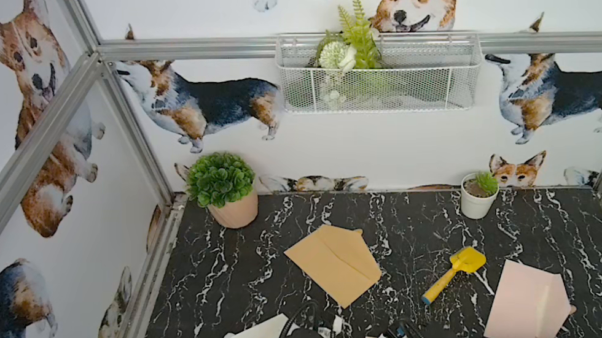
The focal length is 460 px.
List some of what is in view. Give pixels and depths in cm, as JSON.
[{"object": "brown kraft envelope", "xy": [340, 259], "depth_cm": 109.1}, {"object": "pink envelope", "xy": [532, 307], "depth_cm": 100.8}, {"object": "yellow toy shovel", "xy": [469, 260], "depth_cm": 108.9}, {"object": "green plant pink pot", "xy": [223, 184], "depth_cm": 103.8}, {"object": "small plant white pot", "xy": [479, 188], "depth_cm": 112.5}]
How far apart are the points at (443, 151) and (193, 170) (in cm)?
62.2
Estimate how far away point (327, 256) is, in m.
1.104
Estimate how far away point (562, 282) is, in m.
1.039
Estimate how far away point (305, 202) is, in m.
1.226
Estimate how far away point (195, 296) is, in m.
1.040
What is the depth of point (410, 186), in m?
1.282
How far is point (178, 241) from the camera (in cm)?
114.1
